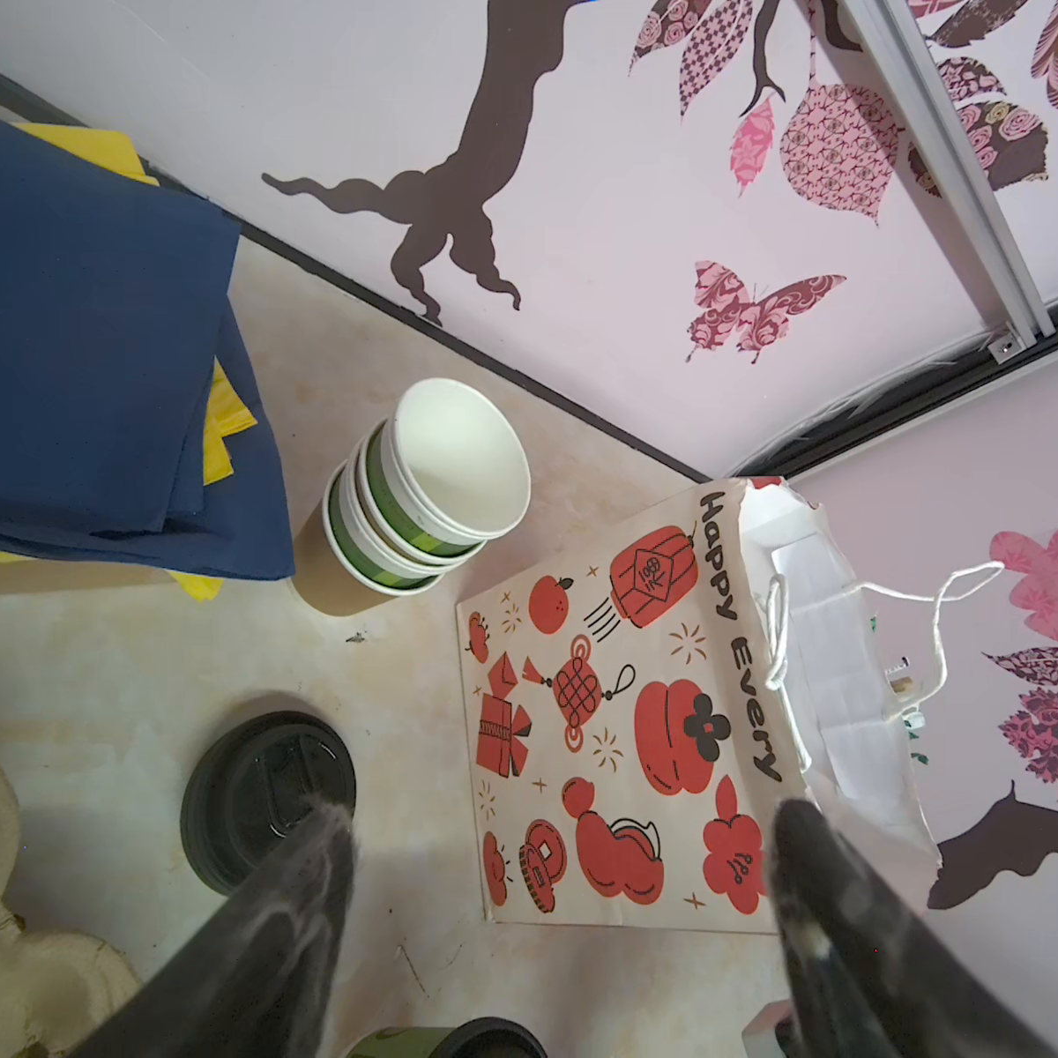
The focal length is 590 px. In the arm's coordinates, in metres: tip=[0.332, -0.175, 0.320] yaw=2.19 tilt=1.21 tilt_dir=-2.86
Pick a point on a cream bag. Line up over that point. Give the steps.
Cream bag: pixel (617, 715)
Spot straight below the gripper: (114, 918)
Error right in the image ≈ 0.193 m
Error up in the image ≈ 0.093 m
Image right, in the arm's axes = (cos(yaw), sin(yaw)) = (cos(2.19), sin(2.19)) = (-0.580, 0.814)
Image up, in the arm's axes = (-sin(yaw), cos(yaw)) = (-0.814, -0.580)
Move = error right × image right + error up × image up = 0.193 × (-0.580, 0.814) + 0.093 × (-0.814, -0.580) = (-0.188, 0.103) m
New position = tip + move = (0.332, -0.175) + (-0.188, 0.103) = (0.144, -0.072) m
Length of the move = √((-0.188)² + 0.103²) = 0.214 m
Lined up to begin with (within 0.02 m)? 0.214 ≥ 0.02, so no
